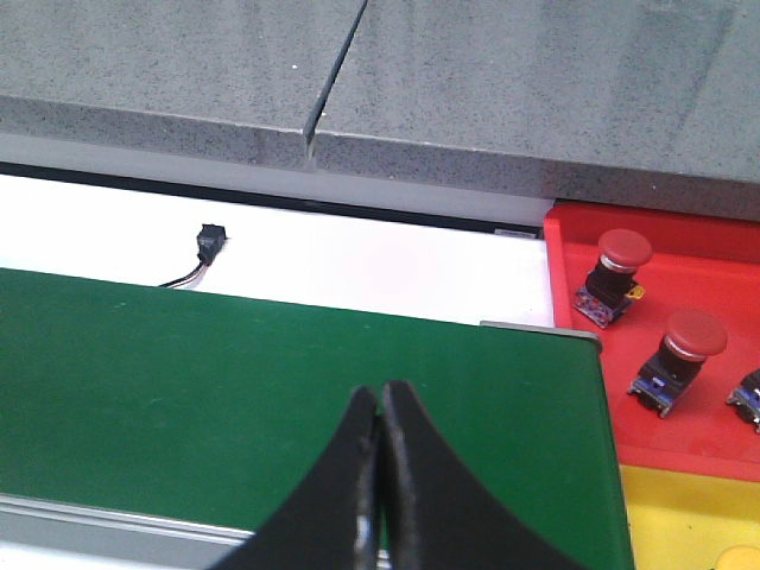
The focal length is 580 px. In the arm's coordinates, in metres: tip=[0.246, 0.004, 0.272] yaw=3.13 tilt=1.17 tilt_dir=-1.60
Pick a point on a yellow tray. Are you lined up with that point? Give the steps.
Yellow tray: at (686, 517)
Where the gripper would land if lowered vertically: below the picture
Gap right in the picture ≈ 0.196 m
Gap up in the picture ≈ 0.098 m
Picture right, in the arm's axes = (cos(yaw), sin(yaw)) = (cos(3.13), sin(3.13)) = (-1.000, 0.012)
Picture up, in the arm's axes = (-sin(yaw), cos(yaw)) = (-0.012, -1.000)
Move = gap right × picture right + gap up × picture up = 0.196 × (-1.000, 0.012) + 0.098 × (-0.012, -1.000) = (-0.197, -0.096) m
Goal = tip + move = (0.246, 0.004) + (-0.197, -0.096) = (0.049, -0.092) m
Distance to move = √((-0.197)² + (-0.096)²) = 0.219 m
Lined up (within 0.02 m)? 0.219 ≥ 0.02, so no
